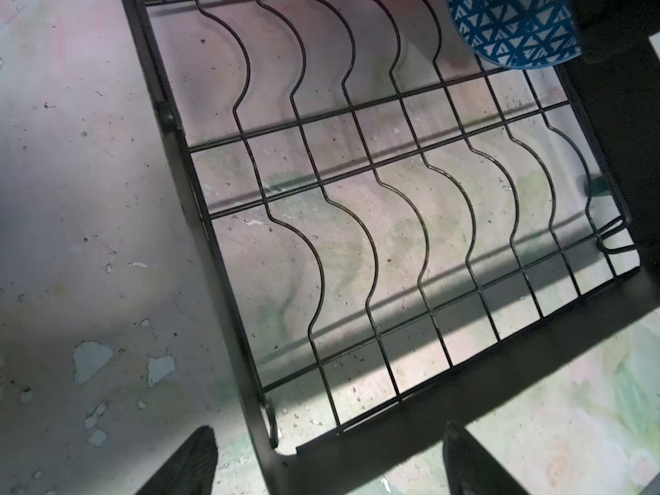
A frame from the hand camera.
How far do I shift left or right to line up with the blue triangle-patterned bowl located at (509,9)?
(A) left by 12.0 cm (B) right by 12.0 cm
(B)
How should the TCP move vertically in its camera image, up or down, to point straight at the blue triangle-patterned bowl?
(A) up (B) down
(A)
The blue triangle-patterned bowl — how far ahead of the fingertips along the approach axis?
(A) 9.5 cm (B) 17.8 cm
(B)
